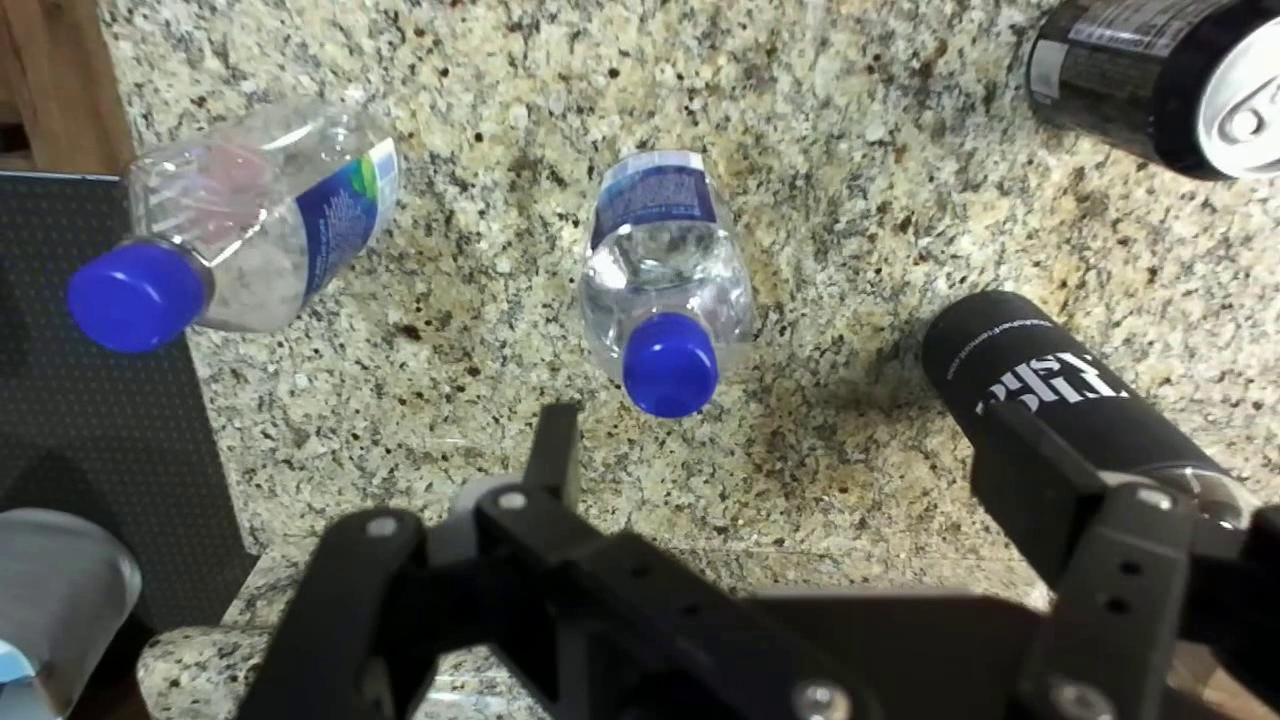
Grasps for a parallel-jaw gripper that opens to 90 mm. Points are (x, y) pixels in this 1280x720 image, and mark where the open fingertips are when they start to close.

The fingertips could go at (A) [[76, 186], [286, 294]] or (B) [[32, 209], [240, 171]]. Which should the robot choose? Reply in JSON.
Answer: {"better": "A", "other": "slips"}

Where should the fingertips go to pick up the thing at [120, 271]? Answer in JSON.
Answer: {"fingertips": [[66, 233], [231, 355]]}

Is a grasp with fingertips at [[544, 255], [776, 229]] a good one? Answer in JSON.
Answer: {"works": false, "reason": "misses"}

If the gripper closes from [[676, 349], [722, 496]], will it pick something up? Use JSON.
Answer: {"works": false, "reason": "finger_hits_object"}

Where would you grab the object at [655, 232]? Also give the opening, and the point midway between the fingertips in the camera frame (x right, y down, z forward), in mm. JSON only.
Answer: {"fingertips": [[555, 329], [776, 313]], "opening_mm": 77, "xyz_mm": [7, -14, 254]}

